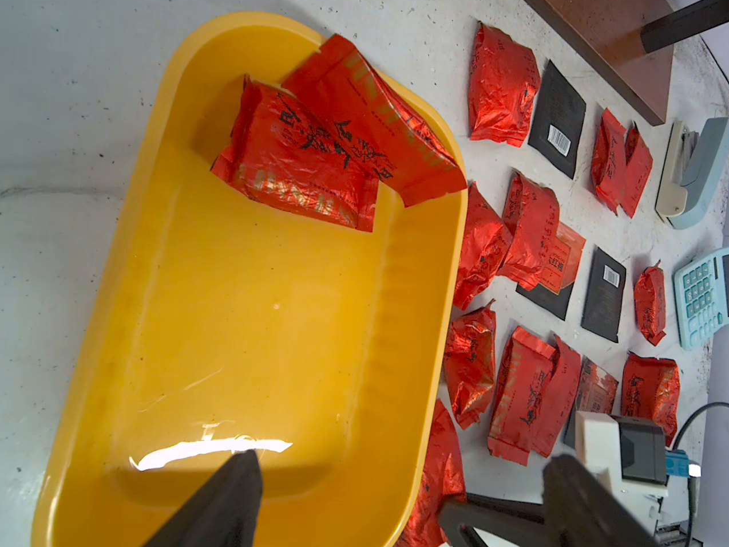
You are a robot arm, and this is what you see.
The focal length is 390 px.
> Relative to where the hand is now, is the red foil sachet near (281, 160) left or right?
Left, judging by the image.
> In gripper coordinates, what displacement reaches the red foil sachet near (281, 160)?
The gripper should go 6.9 cm to the left, 3.7 cm up and 14.9 cm forward.
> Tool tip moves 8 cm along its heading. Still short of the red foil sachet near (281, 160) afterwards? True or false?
true
